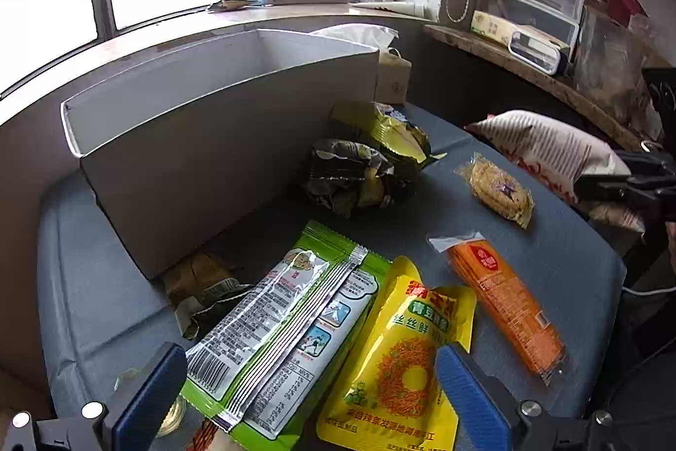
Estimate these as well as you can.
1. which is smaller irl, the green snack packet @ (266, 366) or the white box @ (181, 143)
The green snack packet.
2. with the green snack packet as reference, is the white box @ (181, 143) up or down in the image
Up.
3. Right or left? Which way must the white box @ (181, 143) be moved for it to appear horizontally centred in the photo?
Right.
